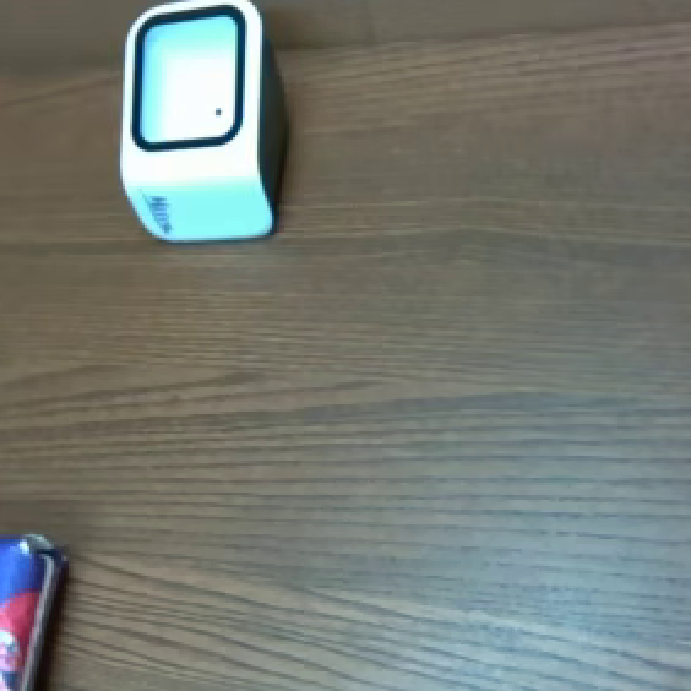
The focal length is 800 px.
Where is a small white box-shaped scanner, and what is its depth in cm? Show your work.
Position in the image: (202, 145)
Endpoints: (123, 121), (285, 121)
Apparent size = 285 − 123 = 162 px
Real size ≈ 10.0 cm
Distance from the camera = focal length × real size / apparent size = 800 × 10.0 / 162 = 49.4 cm
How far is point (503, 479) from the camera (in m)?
0.411
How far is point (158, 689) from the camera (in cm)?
41.9
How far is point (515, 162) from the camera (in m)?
0.478
